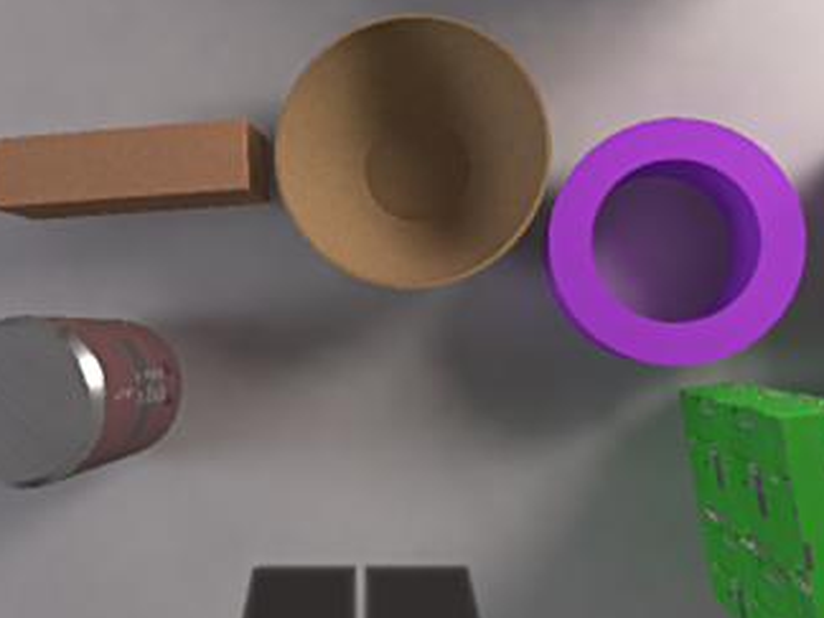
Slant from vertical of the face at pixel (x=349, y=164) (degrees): 50°
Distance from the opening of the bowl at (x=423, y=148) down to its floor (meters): 0.05 m
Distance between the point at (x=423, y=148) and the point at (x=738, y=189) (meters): 0.16 m
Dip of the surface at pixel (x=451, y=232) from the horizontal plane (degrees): 43°
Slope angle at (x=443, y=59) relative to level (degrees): 53°
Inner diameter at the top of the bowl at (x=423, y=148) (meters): 0.13 m
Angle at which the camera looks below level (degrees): 86°
